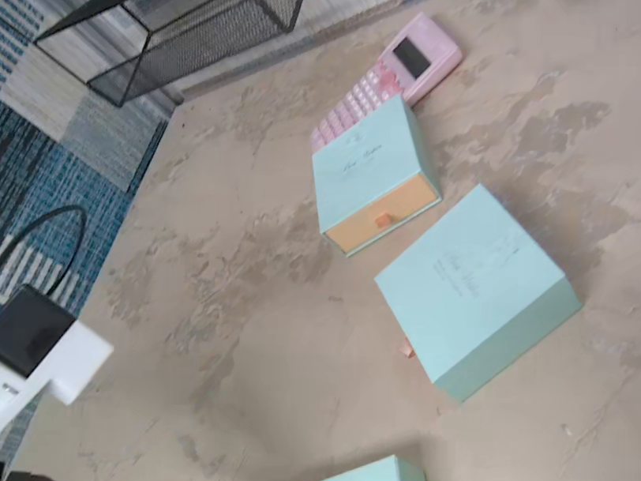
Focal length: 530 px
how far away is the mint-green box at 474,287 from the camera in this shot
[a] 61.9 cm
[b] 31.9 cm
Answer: [b]
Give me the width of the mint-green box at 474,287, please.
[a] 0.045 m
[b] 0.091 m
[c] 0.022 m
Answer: [b]
